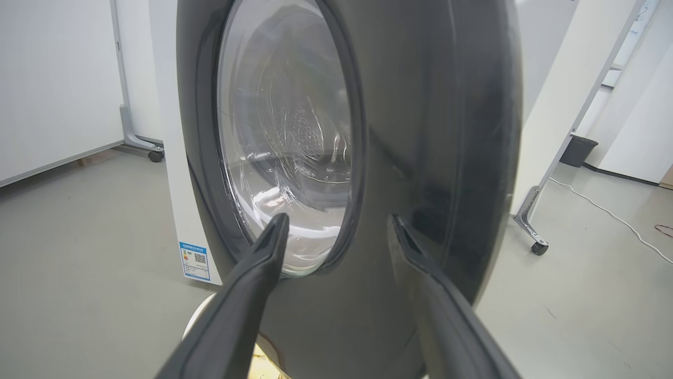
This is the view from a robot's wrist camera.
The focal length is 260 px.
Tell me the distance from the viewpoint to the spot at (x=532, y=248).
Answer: 102.2 centimetres
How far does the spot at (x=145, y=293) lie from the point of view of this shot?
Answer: 58.0 centimetres
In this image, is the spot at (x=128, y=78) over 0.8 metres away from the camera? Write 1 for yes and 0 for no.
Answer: 1
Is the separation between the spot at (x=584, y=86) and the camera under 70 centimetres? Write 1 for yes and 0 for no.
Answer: 0
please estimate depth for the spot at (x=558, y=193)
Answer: 172.1 centimetres
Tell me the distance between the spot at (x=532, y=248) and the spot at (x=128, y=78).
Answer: 180.0 centimetres
